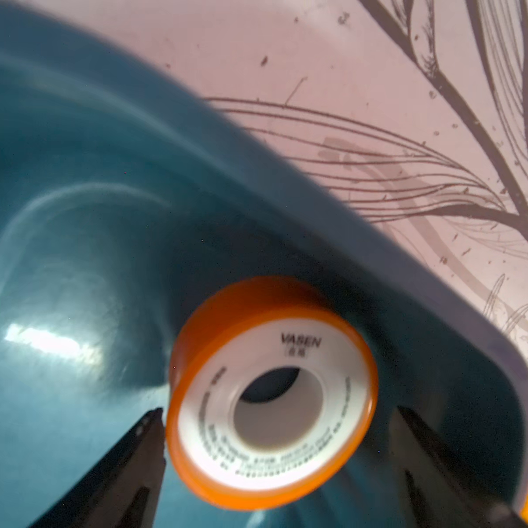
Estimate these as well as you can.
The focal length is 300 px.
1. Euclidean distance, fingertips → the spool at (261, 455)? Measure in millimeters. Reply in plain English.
The spool at (261, 455) is located 11 mm from the end effector's fingertips.
